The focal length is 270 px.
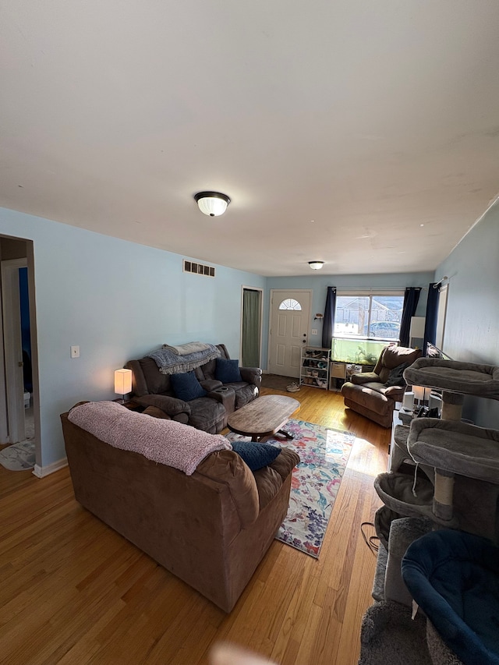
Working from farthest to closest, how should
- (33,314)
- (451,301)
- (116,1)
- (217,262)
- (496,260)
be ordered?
(217,262) → (451,301) → (33,314) → (496,260) → (116,1)

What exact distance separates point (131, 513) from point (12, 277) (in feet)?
9.34

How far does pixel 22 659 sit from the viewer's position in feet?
4.12

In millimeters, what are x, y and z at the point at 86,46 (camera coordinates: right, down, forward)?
(-481, -847, 795)

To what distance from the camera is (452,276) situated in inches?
117

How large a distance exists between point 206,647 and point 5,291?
3573 millimetres

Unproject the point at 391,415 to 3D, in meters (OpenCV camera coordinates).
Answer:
(2.01, 1.18, 3.79)

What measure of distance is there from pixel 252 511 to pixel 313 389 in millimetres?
4493

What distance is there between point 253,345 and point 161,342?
9.36 ft

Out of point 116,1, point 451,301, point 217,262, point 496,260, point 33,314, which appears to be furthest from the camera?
point 217,262

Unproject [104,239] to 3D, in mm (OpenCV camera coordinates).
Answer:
(-1615, -1030, 2980)

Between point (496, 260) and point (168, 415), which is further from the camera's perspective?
point (168, 415)

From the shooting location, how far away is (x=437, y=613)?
0.74 metres

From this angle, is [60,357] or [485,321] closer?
[485,321]

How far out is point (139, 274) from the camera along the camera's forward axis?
3.43 m

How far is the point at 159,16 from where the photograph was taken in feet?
2.30

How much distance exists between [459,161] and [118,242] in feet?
10.3

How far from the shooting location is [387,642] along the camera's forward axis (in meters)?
0.99

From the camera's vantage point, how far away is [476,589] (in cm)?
91

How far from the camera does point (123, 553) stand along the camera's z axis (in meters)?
1.82

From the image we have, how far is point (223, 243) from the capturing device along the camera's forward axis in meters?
3.19

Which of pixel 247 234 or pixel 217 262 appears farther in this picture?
pixel 217 262

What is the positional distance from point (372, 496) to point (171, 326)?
319cm
